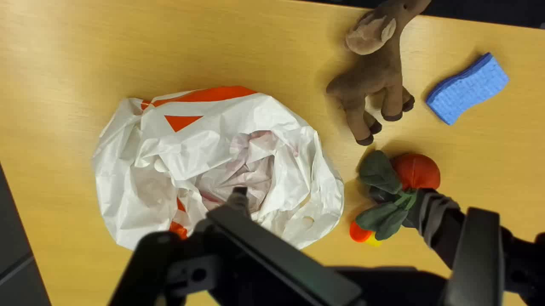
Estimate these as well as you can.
Question: Which is the far one, the point at (471, 264) or the point at (440, 23)?
Answer: point at (440, 23)

Question: Give me the direct distance from the point at (440, 23) to the point at (348, 35). Give it in mm. Leave out the unit.
Answer: 151

Question: Tell me the distance between the point at (471, 264) and the point at (44, 88). Give it in mm. Leave out the unit.
Answer: 579

Question: Let me know the depth of the point at (58, 86). Give it in mm. Leave out the unit.
Answer: 479

Question: What's the spatial distance between the point at (58, 86) and the point at (153, 27) in mm? Leave out the unit.
Answer: 179

